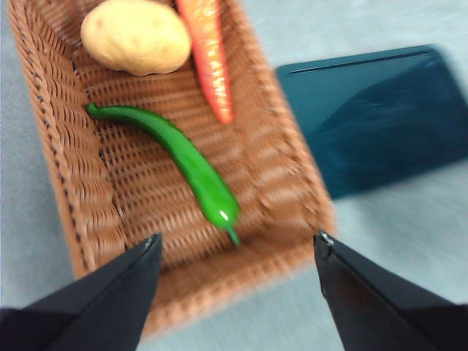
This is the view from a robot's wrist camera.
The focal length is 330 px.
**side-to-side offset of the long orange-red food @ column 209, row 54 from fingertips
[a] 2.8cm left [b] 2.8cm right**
[a]

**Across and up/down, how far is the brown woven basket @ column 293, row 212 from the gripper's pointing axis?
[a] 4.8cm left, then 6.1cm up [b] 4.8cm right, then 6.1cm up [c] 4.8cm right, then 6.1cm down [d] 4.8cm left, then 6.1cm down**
[c]

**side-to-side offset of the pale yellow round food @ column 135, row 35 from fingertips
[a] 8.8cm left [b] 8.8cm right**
[a]

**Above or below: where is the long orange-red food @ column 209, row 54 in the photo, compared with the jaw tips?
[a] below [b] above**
[b]

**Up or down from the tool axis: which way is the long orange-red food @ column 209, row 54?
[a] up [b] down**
[a]

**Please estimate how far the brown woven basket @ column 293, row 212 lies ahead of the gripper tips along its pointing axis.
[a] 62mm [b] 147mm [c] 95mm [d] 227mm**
[b]

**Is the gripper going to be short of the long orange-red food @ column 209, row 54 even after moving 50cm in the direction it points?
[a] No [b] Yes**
[a]

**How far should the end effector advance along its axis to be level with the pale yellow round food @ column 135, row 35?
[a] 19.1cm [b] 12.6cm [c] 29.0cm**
[a]

